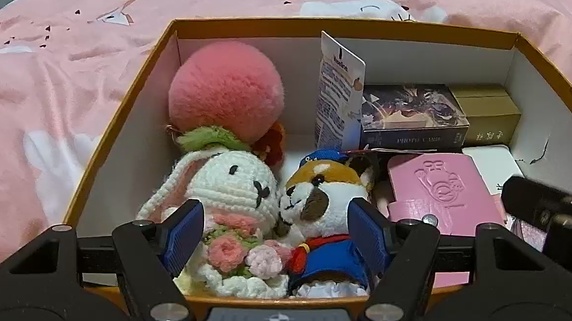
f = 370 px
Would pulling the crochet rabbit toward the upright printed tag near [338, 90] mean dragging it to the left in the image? no
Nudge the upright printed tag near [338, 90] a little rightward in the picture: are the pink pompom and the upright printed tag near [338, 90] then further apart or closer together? further apart
